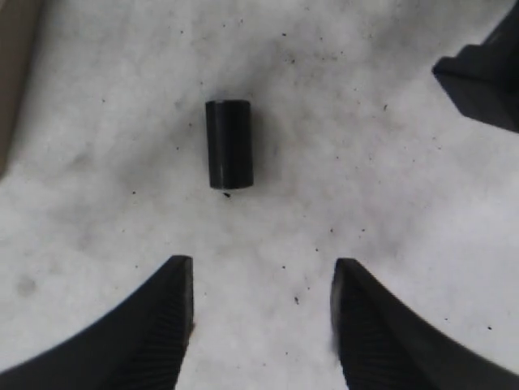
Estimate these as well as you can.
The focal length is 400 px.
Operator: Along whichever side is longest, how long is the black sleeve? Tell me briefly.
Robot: It's about 3.2 cm long.
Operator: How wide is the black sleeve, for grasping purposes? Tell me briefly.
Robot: About 1.6 cm.
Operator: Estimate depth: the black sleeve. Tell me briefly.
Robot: Estimated at 14.6 cm.
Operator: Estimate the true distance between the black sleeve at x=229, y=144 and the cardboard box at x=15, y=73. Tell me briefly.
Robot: I'd say 8.2 cm.
